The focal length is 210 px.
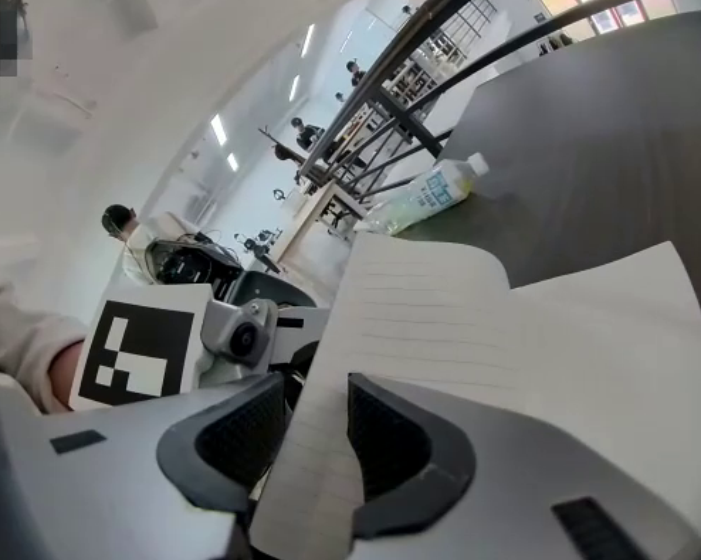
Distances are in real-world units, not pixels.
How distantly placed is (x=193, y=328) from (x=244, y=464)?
0.064 metres

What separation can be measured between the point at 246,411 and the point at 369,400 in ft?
0.159

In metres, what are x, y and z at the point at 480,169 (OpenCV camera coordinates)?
(0.207, -0.168, 0.292)

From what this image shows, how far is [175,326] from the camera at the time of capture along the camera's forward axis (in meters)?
0.080

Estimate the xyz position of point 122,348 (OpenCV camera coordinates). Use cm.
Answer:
(-10.5, 3.4, 6.5)

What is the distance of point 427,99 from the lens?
0.765m

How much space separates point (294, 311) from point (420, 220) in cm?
33.7

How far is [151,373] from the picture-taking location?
0.219 ft

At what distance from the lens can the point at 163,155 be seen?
1.481 metres

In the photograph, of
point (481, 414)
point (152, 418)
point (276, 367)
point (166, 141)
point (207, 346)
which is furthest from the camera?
point (166, 141)

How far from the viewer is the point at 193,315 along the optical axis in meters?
0.086

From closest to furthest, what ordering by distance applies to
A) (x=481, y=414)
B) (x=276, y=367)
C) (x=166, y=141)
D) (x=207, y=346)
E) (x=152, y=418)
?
(x=152, y=418)
(x=481, y=414)
(x=207, y=346)
(x=276, y=367)
(x=166, y=141)

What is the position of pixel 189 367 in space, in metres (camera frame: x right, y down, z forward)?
(-0.071, 0.041, 0.076)

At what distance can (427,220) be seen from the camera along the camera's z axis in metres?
0.386

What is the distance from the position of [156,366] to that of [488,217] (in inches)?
14.59

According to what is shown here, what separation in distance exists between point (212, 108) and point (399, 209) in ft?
8.241

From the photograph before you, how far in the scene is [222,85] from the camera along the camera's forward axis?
4.836 feet

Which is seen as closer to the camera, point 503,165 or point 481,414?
point 481,414

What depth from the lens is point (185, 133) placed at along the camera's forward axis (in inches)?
59.90

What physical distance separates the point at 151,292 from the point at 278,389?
0.082m

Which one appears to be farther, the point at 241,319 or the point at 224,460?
the point at 241,319

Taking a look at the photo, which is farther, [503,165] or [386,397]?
[503,165]

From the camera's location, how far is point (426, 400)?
76mm
